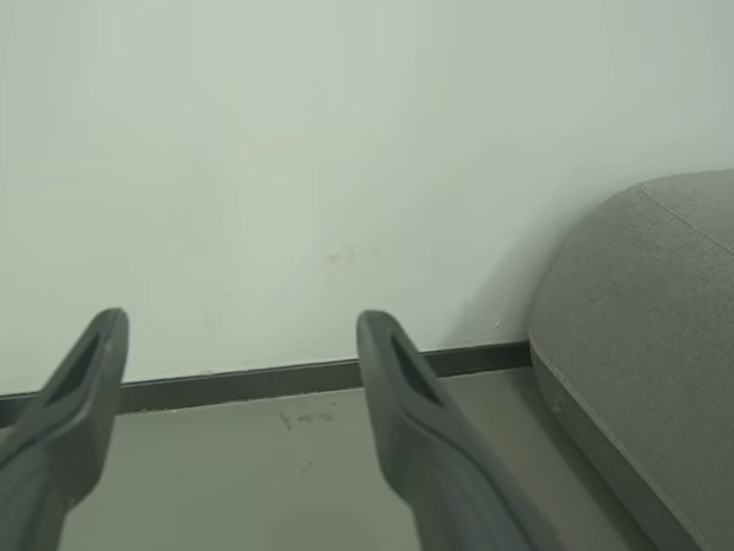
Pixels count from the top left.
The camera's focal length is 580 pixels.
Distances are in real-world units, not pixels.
**Between point column 235, row 38 and point column 476, row 339, how far is it?**
512 mm

**Tell me how far into the scene point column 173, row 131 sits, measured from the camera.**
508 mm

**Work out how far point column 235, row 38 is from the camera's viewpoint.**
487 mm

